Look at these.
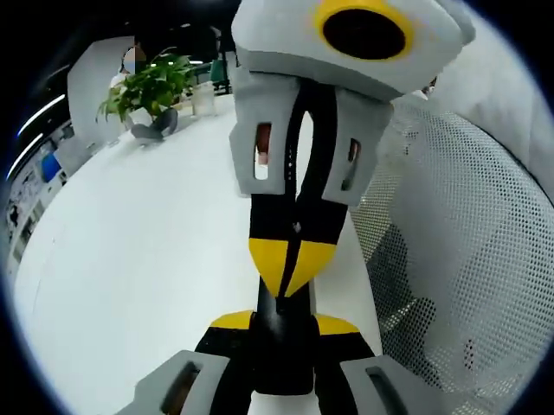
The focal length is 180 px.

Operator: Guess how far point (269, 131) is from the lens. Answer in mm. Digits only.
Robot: 87
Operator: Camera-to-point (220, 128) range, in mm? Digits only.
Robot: 437
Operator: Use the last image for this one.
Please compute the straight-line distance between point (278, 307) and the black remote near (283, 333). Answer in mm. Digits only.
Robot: 18
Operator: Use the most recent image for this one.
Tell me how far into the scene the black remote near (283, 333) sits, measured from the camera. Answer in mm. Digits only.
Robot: 99
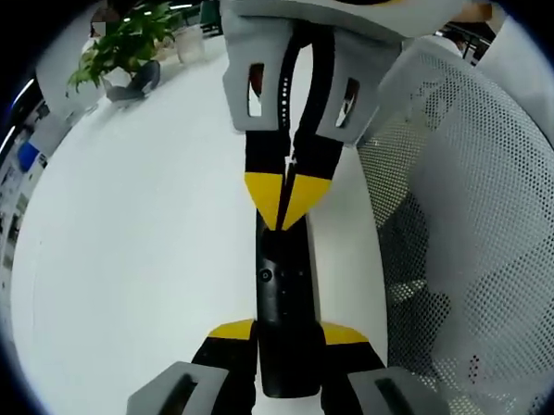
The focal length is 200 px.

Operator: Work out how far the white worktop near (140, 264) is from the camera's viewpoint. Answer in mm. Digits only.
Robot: 155
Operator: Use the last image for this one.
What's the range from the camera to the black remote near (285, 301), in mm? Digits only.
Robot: 125
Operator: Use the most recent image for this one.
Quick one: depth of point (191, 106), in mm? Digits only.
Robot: 288
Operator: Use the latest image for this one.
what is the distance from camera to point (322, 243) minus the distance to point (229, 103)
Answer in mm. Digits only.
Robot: 67
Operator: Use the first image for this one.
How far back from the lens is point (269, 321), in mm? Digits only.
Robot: 106
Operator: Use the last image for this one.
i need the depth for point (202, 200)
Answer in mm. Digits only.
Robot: 186
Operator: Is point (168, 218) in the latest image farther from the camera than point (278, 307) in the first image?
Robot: Yes.
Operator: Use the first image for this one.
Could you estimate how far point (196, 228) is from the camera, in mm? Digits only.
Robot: 195
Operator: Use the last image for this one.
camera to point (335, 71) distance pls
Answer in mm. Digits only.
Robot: 75
